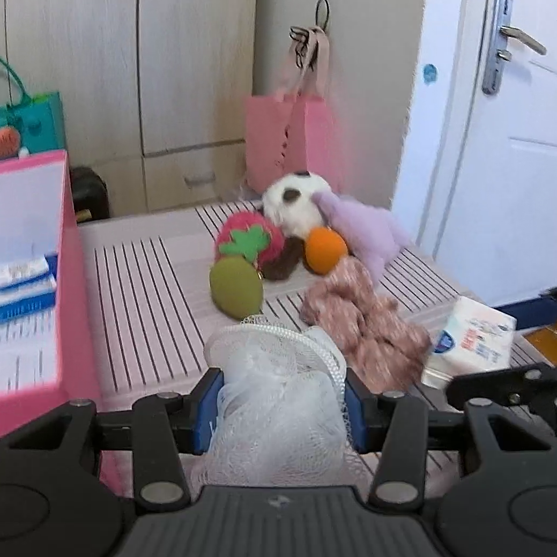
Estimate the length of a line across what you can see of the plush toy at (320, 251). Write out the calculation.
Actual span ≈ 4.2 cm
Edges: (306, 265), (338, 234)
Span in the image = sqrt((338 - 306)^2 + (265 - 234)^2) = 45 px
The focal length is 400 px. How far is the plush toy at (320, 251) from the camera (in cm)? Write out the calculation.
Distance = focal length * actual span / span in the image = 400 * 4.2 / 45 = 37.3 cm
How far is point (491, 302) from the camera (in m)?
1.04
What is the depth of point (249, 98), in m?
0.95
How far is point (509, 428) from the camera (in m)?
0.08
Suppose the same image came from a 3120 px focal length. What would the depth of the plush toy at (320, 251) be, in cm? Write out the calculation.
Distance = focal length * actual span / span in the image = 3120 * 4.2 / 45 = 291.2 cm
